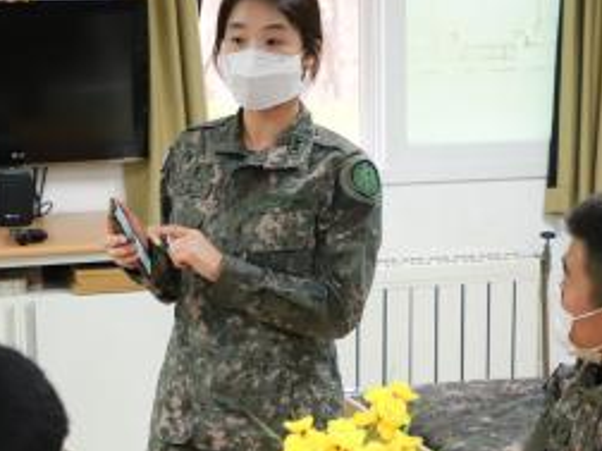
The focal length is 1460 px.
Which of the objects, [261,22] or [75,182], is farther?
[75,182]

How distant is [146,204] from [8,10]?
79 centimetres

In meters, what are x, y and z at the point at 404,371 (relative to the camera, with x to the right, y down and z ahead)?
(0.37, 0.52, 5.15)

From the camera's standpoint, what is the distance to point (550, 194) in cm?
540

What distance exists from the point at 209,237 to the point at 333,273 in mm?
258

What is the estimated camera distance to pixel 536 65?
549 cm

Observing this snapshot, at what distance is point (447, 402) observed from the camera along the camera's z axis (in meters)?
4.19

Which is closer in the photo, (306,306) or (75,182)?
(306,306)

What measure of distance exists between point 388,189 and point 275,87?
2619 millimetres

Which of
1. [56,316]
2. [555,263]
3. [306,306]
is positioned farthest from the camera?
[555,263]

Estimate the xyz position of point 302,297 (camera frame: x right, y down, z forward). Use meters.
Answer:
(0.00, 0.13, 2.61)

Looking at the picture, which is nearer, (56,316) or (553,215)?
(56,316)

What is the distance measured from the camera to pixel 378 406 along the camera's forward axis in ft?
5.85

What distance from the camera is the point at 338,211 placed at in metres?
2.67

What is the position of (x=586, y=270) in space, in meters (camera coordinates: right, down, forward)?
(0.40, 0.06, 2.04)

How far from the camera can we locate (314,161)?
2696mm

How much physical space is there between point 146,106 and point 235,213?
2297mm

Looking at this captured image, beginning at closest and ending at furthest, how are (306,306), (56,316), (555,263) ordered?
(306,306) < (56,316) < (555,263)

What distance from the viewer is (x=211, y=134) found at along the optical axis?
9.33ft

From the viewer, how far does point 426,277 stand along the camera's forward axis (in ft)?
16.5

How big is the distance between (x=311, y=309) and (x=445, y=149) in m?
2.87

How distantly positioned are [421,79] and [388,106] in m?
0.17

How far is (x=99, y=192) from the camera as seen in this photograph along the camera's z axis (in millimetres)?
5063
